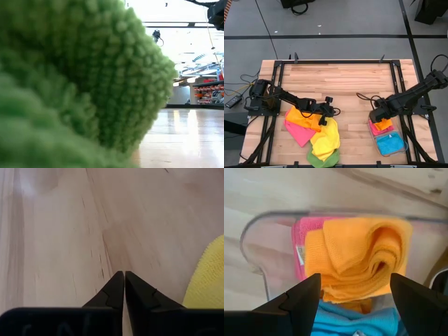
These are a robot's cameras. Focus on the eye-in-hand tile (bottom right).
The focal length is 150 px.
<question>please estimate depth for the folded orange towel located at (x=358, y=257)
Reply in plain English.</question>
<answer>Its depth is about 17.9 centimeters.</answer>
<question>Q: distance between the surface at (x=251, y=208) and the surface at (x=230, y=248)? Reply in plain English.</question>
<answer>I get 7.2 centimeters.</answer>
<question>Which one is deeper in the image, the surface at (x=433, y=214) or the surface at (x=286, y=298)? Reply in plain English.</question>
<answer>Looks like the surface at (x=433, y=214).</answer>
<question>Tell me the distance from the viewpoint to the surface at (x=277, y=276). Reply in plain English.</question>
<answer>I'd estimate 24.5 centimeters.</answer>
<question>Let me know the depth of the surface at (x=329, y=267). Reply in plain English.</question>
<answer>That's 18.5 centimeters.</answer>
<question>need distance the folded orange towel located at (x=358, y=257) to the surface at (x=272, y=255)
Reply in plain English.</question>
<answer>It's about 13.1 centimeters.</answer>
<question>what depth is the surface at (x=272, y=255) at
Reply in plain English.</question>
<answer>Around 22.9 centimeters.</answer>
